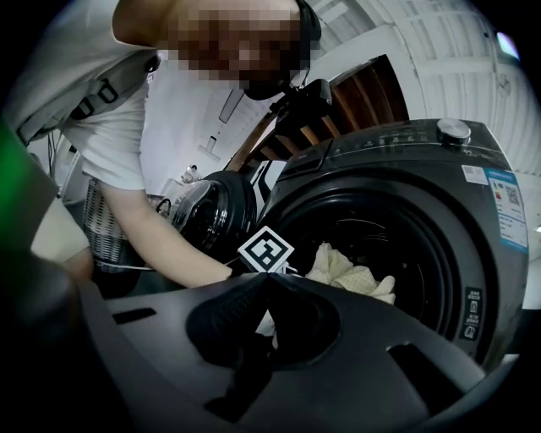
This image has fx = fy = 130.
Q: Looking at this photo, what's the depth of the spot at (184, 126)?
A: 222.8 cm
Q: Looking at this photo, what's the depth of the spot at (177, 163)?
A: 334.3 cm
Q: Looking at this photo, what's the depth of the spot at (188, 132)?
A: 259.5 cm
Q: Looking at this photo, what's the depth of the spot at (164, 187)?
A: 341.4 cm
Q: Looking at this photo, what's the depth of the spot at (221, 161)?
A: 506.6 cm
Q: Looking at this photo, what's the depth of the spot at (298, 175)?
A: 34.9 cm
